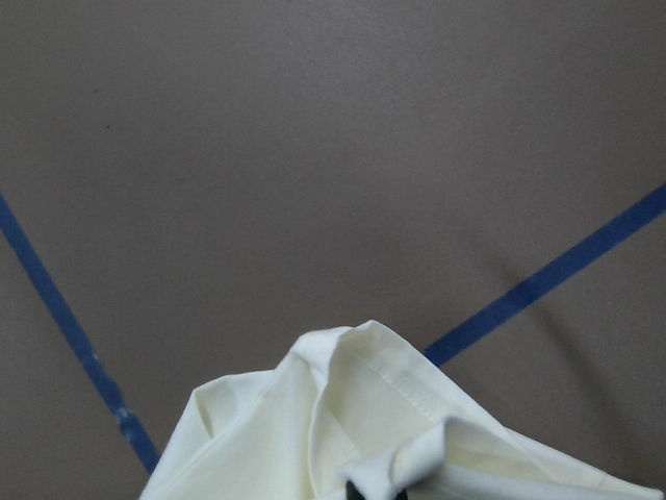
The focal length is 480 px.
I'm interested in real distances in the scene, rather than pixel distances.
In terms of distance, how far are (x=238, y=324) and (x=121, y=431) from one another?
0.258 ft

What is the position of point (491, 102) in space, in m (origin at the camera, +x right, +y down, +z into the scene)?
(0.071, -0.066, 0.218)

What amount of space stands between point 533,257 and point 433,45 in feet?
0.353

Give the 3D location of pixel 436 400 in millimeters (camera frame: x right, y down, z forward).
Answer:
(43, 64, 201)

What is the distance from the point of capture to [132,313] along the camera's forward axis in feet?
0.777

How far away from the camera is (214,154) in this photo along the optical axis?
0.777 feet

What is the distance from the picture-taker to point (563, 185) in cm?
21.0

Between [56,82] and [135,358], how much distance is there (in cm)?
15.1

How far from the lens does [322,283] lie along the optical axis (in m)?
0.223

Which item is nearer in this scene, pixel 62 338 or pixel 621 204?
pixel 621 204

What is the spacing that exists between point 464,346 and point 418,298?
0.028m

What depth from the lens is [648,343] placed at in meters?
0.199

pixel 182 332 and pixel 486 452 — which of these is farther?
pixel 182 332

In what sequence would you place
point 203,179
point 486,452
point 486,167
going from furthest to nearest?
point 203,179, point 486,167, point 486,452

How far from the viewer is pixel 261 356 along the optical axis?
0.224 m

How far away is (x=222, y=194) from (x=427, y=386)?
0.130 metres

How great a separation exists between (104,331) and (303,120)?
0.469 feet

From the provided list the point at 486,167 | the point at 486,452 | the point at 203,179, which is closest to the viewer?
the point at 486,452

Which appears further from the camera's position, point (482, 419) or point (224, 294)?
point (224, 294)

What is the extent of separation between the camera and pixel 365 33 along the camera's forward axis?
0.229 metres

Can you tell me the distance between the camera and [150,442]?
0.753 feet

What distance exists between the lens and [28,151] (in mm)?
253

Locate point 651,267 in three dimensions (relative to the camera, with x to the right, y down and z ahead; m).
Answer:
(0.134, 0.008, 0.202)
